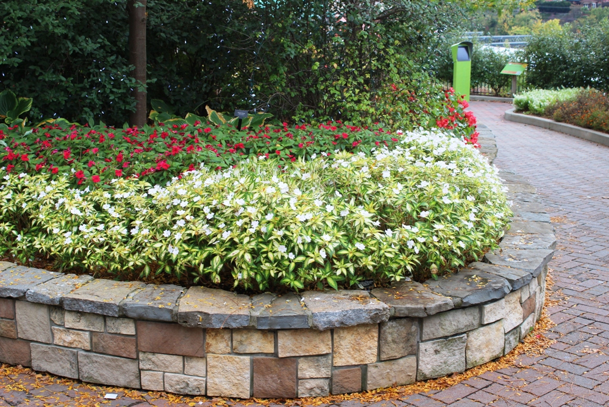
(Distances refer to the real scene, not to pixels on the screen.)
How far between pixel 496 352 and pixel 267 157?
217cm

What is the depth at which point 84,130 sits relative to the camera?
4.89 m

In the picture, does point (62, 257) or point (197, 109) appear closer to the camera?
point (62, 257)

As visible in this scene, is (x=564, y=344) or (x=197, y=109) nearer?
(x=564, y=344)

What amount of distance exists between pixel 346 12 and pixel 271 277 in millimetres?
3743

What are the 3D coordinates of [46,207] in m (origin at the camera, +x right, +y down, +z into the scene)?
(-1.59, 0.02, 3.60)

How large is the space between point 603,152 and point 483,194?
6761 mm

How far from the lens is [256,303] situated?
293 centimetres

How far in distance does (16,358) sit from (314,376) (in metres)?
1.66

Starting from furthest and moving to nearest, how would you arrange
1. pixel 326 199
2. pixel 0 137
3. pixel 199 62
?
1. pixel 199 62
2. pixel 0 137
3. pixel 326 199

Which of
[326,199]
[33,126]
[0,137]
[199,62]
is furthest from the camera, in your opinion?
[199,62]

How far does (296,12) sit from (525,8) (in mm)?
2846

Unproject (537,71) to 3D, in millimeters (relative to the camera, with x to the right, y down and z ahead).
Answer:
(6695, -3779, 16781)

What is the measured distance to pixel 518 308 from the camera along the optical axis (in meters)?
3.32

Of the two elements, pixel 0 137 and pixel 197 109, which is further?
pixel 197 109

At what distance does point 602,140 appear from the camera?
33.5ft

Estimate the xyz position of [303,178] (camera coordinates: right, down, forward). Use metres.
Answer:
(-0.01, -0.16, 3.79)

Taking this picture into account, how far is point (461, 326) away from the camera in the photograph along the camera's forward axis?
3039mm

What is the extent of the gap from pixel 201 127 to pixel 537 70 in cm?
1424

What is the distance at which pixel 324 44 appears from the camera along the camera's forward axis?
6113 mm

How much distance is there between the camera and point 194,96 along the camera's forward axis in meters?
6.91

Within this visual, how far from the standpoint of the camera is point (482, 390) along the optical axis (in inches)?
115

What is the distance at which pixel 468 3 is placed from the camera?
22.0ft
